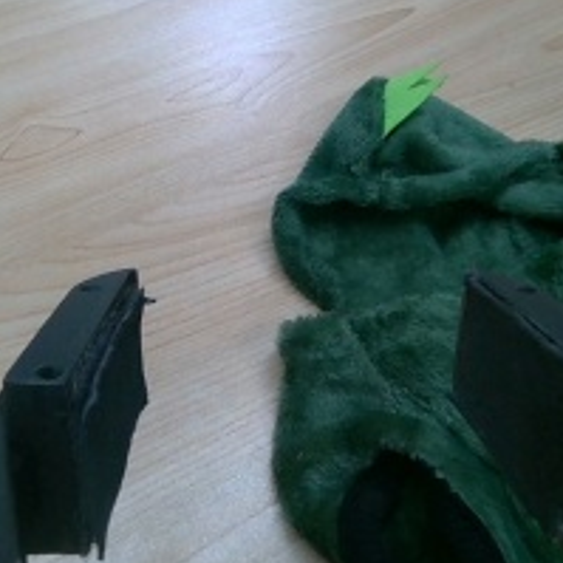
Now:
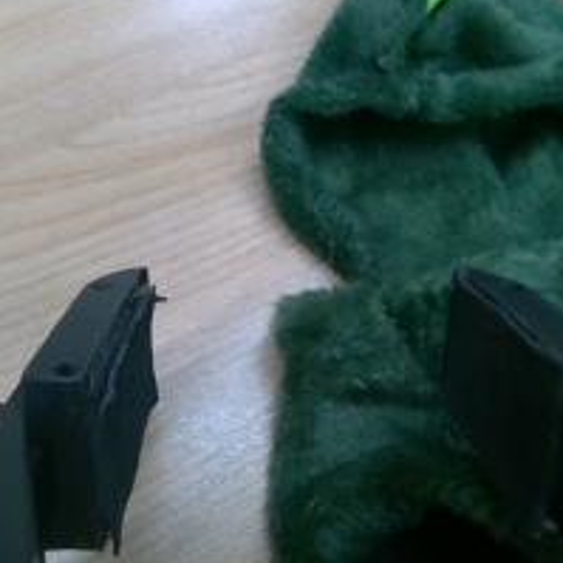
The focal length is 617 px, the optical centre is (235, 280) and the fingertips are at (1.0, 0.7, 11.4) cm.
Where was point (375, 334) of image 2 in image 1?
[344, 343]
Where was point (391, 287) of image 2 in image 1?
[355, 313]
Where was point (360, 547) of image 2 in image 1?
[332, 481]
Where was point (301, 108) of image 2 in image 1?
[299, 199]
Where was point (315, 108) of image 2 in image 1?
[308, 199]
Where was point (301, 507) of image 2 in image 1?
[294, 457]
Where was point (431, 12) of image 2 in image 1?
[386, 137]
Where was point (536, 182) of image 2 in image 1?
[466, 251]
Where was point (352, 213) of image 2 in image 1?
[333, 270]
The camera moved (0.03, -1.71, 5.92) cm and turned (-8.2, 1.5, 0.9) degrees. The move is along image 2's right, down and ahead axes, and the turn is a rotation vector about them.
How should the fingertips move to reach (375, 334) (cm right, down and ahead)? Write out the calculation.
In image 1: (344, 343)
Lens distortion: small
With the camera's turn undone = (344, 343) rotated by (8.2, -1.5, -0.9) degrees = (327, 253)
Disparity in y = 253 - 334 = -81 px
Pixels from centre = 253 - 280 = -27 px
Depth = (focal length * move down - pixels from centre * move ahead) / disparity = (617 * (-1.71) - (-27) * 5.92) / (-81) = (-1055.07 - (-159.84)) / (-81) = -895.23 / (-81) = 11.1 cm
Right of the camera = (x - centre x) * depth / focal length = (375 - 235) * 11.1 / 617 = 2.5 cm
Down from the camera = (y - centre y) * depth / focal length = (334 - 280) * 11.1 / 617 = 1.0 cm
From the fingertips = (right, down, depth) - fingertips = (2.5, 1.0, 11.1) - (1.0, 0.7, 11.4) = (1.5, 0.3, -0.3) cm
Would closing now pinch that exact spot? yes
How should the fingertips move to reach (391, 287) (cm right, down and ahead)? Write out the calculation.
In image 1: (355, 313)
Lens distortion: small
With the camera's turn undone = (355, 313) rotated by (8.2, -1.5, -0.9) degrees = (338, 223)
Disparity in y = 223 - 287 = -64 px
Pixels from centre = 223 - 280 = -57 px
Depth = (focal length * move down - pixels from centre * move ahead) / disparity = (617 * (-1.71) - (-57) * 5.92) / (-64) = (-1055.07 - (-337.44)) / (-64) = -717.63 / (-64) = 11.2 cm
Right of the camera = (x - centre x) * depth / focal length = (391 - 235) * 11.2 / 617 = 2.8 cm
Down from the camera = (y - centre y) * depth / focal length = (287 - 280) * 11.2 / 617 = 0.1 cm
From the fingertips = (right, down, depth) - fingertips = (2.8, 0.1, 11.2) - (1.0, 0.7, 11.4) = (1.8, -0.6, -0.2) cm
Would closing now pinch that exact spot? yes
